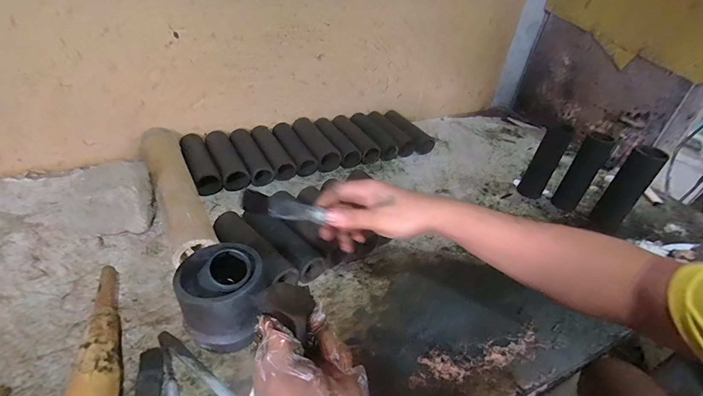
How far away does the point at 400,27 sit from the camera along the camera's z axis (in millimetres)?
869

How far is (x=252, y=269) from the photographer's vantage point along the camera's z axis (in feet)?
1.369

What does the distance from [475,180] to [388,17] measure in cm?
45.4

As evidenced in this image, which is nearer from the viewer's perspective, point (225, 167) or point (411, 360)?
point (411, 360)

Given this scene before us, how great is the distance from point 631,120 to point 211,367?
1.100 metres

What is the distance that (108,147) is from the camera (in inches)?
28.74

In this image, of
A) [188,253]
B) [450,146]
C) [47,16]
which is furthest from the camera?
[450,146]

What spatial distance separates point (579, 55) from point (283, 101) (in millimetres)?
882

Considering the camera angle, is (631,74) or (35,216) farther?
(631,74)

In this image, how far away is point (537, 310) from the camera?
538 mm

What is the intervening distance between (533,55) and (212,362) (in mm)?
1221

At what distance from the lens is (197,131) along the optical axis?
2.613 feet

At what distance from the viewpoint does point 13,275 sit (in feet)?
1.667

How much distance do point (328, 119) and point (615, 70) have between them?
827 mm

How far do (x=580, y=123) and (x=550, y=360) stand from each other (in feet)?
2.713

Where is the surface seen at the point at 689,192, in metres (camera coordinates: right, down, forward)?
(1.092, -0.019, 1.085)

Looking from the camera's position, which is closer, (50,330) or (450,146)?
(50,330)

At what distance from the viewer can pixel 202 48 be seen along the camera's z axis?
27.75 inches

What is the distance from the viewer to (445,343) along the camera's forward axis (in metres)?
0.480

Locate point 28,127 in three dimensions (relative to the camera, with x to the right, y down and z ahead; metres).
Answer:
(-0.621, -0.136, 0.647)

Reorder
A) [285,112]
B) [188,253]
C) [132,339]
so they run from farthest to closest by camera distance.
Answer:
[285,112] > [188,253] > [132,339]

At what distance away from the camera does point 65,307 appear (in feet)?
1.556

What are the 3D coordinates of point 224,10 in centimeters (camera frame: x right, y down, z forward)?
(-25.7, -37.8, 67.8)
